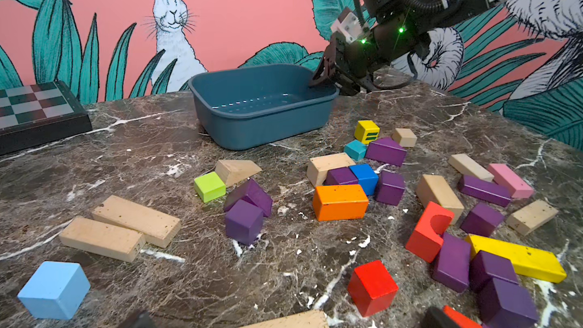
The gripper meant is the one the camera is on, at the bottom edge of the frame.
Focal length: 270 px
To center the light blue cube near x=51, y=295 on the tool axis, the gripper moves 173 mm left and 83 mm down.
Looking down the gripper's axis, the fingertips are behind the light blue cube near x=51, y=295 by 79 mm.
